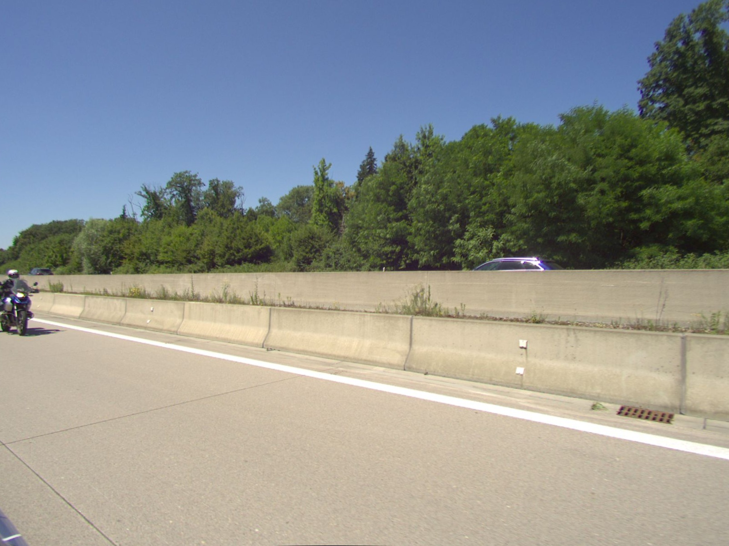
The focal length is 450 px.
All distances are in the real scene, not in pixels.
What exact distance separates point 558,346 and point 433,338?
5.88ft

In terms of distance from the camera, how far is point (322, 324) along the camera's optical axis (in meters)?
8.54

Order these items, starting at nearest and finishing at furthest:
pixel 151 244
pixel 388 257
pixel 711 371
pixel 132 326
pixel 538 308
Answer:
pixel 711 371 → pixel 538 308 → pixel 132 326 → pixel 388 257 → pixel 151 244

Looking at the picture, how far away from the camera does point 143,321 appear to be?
12896 mm

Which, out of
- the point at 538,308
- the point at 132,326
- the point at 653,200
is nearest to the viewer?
the point at 538,308

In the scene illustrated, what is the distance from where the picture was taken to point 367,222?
36886 millimetres

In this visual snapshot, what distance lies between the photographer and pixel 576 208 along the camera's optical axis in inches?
1095

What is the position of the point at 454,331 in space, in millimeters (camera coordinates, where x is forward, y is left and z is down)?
(6859, -1331, 843)

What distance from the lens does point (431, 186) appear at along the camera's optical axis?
32.4 m

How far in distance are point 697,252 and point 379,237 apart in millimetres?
20185

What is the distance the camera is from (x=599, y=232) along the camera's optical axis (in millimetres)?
29284

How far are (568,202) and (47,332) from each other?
88.3 ft

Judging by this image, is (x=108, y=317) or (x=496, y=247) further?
(x=496, y=247)

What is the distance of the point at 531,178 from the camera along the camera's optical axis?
27830 millimetres

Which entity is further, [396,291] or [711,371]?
[396,291]

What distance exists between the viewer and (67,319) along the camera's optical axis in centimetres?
1630

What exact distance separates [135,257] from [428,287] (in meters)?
65.0

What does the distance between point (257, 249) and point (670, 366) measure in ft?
161

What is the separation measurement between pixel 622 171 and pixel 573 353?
25390mm

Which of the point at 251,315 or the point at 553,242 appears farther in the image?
the point at 553,242

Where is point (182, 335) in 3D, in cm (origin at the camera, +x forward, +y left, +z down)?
(1129, 462, 154)

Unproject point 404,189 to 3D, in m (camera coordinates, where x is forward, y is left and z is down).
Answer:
(37.67, -3.21, -6.74)

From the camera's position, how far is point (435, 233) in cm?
3281
